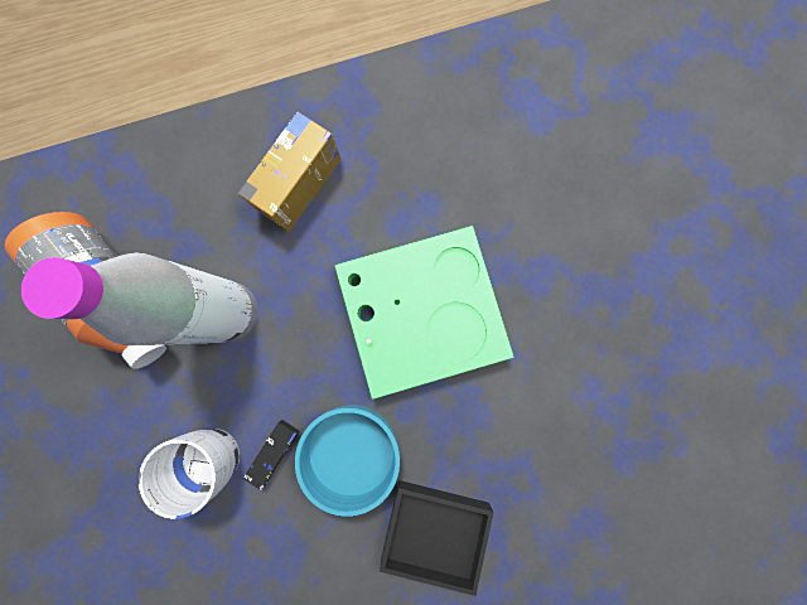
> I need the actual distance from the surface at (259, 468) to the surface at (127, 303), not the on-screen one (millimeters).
202
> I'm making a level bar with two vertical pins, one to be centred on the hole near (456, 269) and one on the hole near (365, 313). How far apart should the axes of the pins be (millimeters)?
92
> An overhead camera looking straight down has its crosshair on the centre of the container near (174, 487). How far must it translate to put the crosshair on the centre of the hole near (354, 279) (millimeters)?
213
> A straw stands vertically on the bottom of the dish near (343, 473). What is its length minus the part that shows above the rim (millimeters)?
28
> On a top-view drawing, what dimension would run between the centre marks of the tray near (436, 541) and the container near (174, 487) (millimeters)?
219
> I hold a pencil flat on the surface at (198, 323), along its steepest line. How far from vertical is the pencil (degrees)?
0
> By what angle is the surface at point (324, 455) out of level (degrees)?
0
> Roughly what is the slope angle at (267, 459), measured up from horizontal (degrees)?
0
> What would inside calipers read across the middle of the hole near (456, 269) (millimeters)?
43
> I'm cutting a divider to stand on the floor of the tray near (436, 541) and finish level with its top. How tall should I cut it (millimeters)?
16
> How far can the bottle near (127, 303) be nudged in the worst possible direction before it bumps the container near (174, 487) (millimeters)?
77
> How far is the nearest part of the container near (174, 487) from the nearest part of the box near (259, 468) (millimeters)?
10
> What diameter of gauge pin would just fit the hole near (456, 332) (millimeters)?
55
